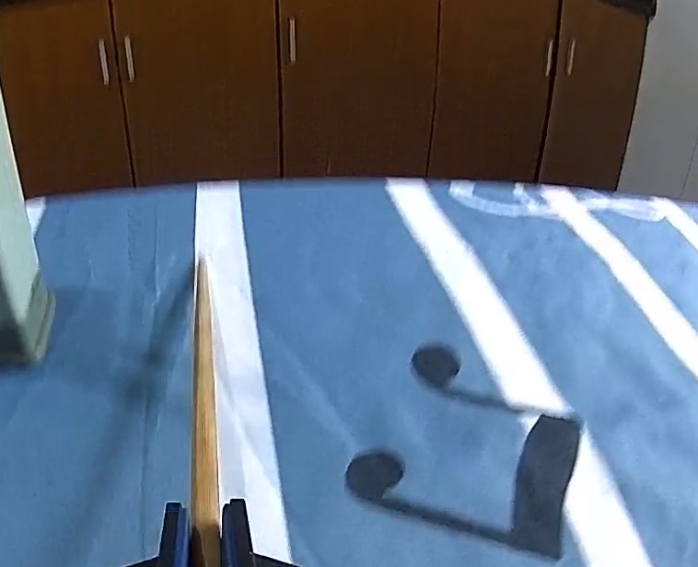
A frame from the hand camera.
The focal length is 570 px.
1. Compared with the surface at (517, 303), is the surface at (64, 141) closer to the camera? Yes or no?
No.
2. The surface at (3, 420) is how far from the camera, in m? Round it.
0.20
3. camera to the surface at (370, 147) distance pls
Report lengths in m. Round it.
1.53
